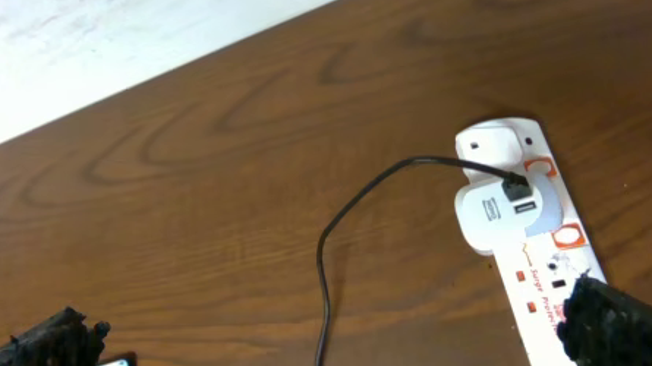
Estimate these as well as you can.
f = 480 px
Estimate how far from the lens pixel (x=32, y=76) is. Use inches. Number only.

21.8

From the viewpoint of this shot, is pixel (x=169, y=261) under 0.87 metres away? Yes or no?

Yes.

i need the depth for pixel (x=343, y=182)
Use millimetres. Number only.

453

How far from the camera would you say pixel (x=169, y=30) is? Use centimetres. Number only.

52.3

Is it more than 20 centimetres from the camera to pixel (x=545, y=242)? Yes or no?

Yes.

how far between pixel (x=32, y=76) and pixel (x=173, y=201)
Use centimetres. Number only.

23.9

